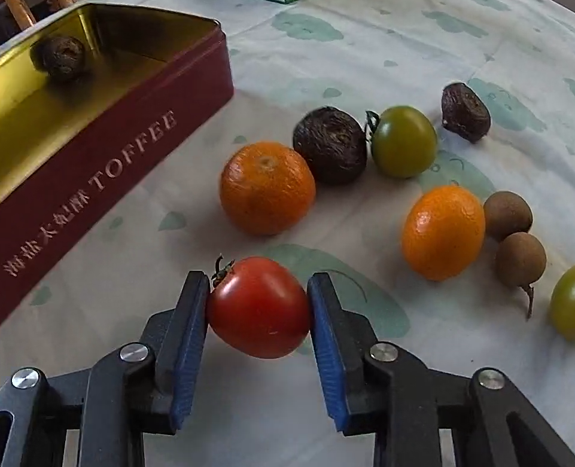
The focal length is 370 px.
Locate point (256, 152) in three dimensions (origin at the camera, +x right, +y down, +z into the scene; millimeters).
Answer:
(-13, -35, 155)

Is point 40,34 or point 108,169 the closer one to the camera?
point 108,169

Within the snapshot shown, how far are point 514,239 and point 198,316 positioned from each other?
5.25 inches

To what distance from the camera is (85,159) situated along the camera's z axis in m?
0.149

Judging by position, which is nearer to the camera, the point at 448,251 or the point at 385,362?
the point at 385,362

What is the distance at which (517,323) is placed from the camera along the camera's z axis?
139 mm

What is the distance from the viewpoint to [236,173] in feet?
0.498

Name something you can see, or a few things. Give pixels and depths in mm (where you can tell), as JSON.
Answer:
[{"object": "stalk", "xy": [222, 266]}, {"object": "green tomato", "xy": [405, 140], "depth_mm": 166}, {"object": "tablecloth", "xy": [529, 34], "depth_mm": 289}]

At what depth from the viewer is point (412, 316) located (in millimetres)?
146

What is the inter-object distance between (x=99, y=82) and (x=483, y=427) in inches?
12.16

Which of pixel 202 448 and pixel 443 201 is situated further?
pixel 443 201

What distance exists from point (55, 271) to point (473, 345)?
0.196 m

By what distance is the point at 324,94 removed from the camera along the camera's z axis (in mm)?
225

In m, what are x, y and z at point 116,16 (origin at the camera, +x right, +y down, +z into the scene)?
(-0.137, -0.173, 0.236)

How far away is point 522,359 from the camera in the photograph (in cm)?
13.0

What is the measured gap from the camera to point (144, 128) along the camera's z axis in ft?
0.567

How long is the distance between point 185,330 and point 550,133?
0.847 ft

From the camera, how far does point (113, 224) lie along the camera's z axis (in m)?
0.173
